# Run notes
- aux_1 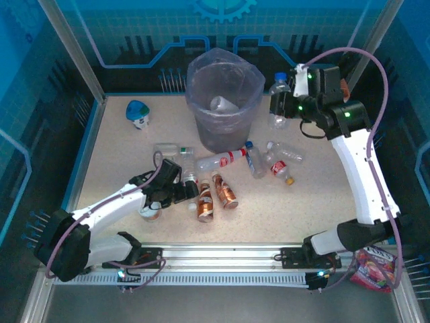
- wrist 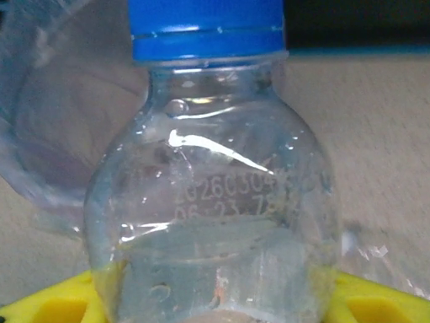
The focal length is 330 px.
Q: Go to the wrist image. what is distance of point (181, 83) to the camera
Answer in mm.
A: 68 mm
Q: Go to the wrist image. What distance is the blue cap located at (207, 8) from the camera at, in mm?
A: 61 mm
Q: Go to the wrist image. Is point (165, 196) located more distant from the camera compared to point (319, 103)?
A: no
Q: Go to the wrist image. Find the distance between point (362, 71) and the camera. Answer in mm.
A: 531 mm
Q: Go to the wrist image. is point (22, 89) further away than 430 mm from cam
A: no
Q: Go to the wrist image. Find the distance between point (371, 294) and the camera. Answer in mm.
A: 71 mm
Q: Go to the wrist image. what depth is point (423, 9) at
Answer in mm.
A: 470 mm
